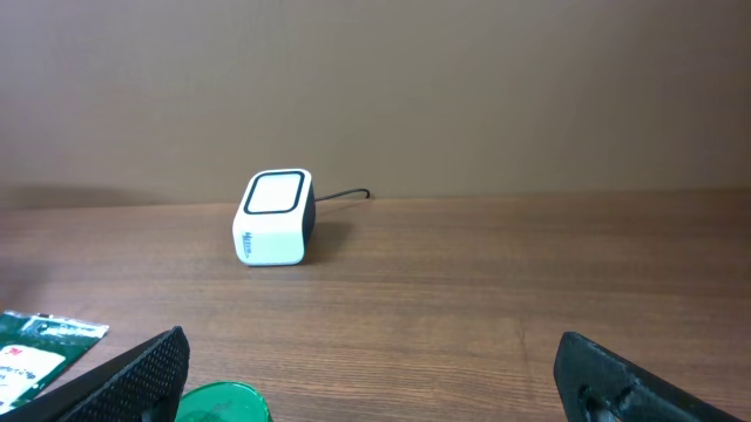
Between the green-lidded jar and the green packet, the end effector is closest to the green-lidded jar.
